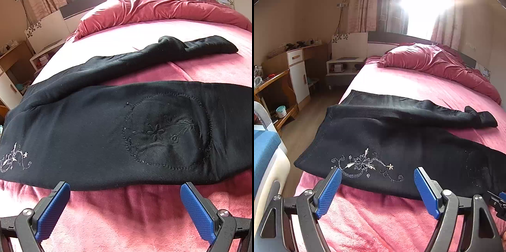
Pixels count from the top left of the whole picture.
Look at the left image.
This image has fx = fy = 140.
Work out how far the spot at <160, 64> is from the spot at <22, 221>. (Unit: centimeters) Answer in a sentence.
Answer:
From the spot at <160, 64> to the spot at <22, 221> it is 38.0 centimeters.
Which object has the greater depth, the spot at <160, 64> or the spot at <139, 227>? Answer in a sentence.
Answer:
Given the spot at <160, 64> and the spot at <139, 227>, the farther one from the lens is the spot at <160, 64>.
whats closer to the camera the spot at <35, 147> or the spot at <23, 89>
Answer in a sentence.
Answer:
Comparing how far the spot at <35, 147> and the spot at <23, 89> are from the camera, the nearer is the spot at <35, 147>.
